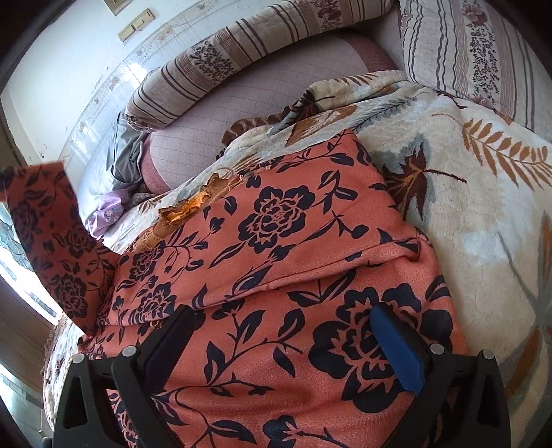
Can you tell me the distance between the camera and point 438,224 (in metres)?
0.111

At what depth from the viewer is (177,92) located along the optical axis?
0.347 meters

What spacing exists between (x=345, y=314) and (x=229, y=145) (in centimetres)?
45.6

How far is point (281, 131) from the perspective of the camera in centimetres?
36.4

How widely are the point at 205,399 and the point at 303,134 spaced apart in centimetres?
37.5

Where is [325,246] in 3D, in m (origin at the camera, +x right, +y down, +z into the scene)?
(0.029, 0.003, 0.132)

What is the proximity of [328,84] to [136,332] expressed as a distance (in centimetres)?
51.2

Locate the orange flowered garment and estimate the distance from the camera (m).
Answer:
(293, 241), 0.150 m

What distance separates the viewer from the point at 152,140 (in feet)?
1.590

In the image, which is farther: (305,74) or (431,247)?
(305,74)

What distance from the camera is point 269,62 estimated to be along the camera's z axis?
1.185 ft

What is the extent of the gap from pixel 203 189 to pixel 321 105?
10.99 inches

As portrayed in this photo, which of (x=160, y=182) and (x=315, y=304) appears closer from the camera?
(x=315, y=304)

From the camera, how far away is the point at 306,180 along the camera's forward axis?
185 mm

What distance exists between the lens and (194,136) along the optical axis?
17.96 inches

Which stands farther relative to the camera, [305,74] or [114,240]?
[114,240]

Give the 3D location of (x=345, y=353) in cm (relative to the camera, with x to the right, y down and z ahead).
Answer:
(3.3, 5.6, 9.2)

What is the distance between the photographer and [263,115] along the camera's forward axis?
415 millimetres
